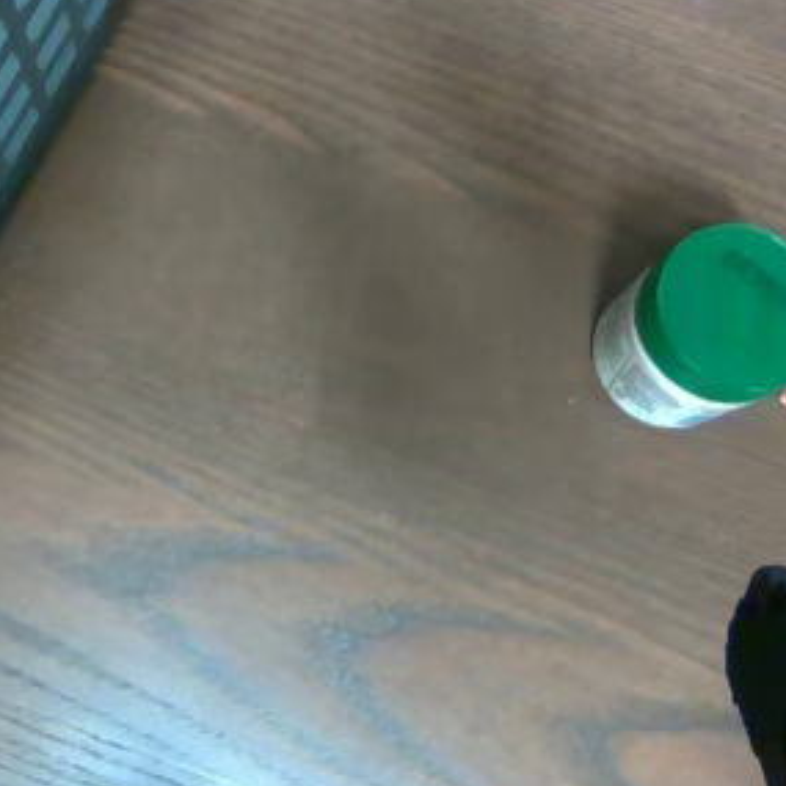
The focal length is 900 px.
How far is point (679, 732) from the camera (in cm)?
36.7
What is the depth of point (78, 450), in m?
0.397
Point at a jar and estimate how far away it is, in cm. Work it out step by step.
Position in the image: (710, 337)
Endpoints: (671, 251), (748, 404)
Apparent size = √((748 - 671)² + (404 - 251)²) = 171 px
Actual size ≈ 6.3 cm
Distance from the camera = focal length × actual size / apparent size = 900 × 6.3 / 171 = 33.2 cm
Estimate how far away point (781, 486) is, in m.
0.397
